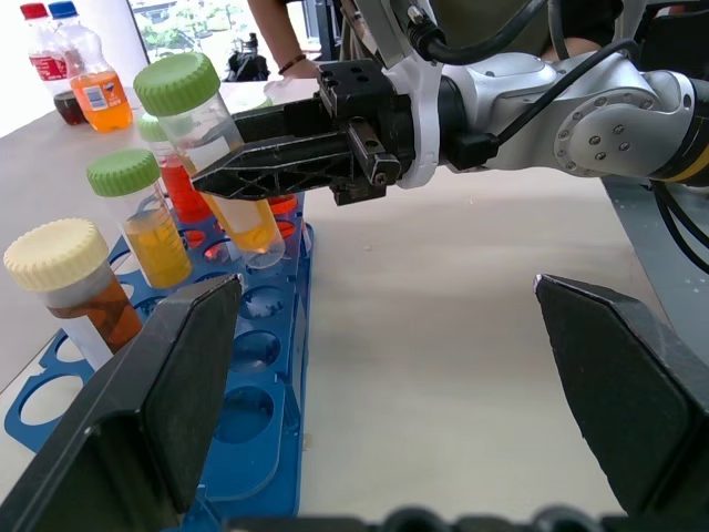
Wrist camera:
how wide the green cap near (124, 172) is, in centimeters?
Looks like 3.3 centimeters.
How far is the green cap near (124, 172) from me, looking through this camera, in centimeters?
The camera is 21.3 centimeters from the green cap near (124, 172).
